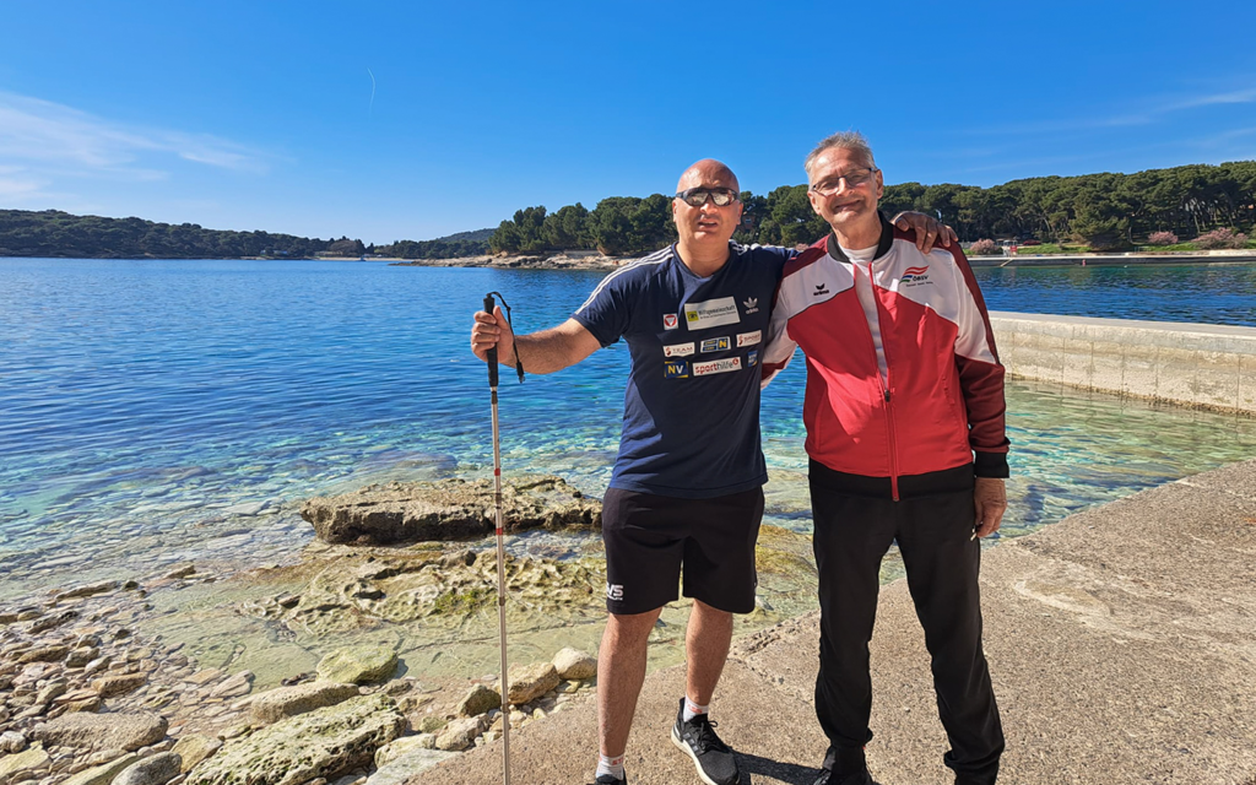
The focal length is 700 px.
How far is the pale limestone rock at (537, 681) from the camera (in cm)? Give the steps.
Endpoints: (507, 682), (560, 682)
Real span ≈ 30.7 cm
Span in pixels = 560 − 507 = 53 px
Depth = focal length × real span ÷ span in pixels = 700 × 30.7 ÷ 53 = 405.5 cm
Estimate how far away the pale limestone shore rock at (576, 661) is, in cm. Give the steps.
Endpoints: (552, 662), (596, 662)
Real span ≈ 27.2 cm
Span in pixels = 596 − 552 = 44 px
Depth = focal length × real span ÷ span in pixels = 700 × 27.2 ÷ 44 = 432.7 cm
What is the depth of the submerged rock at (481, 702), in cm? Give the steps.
Endpoints: (456, 707), (500, 695)
Real span ≈ 25.8 cm
Span in pixels = √((500 − 456)² + (707 − 695)²) = 46 px
Depth = focal length × real span ÷ span in pixels = 700 × 25.8 ÷ 46 = 392.6 cm
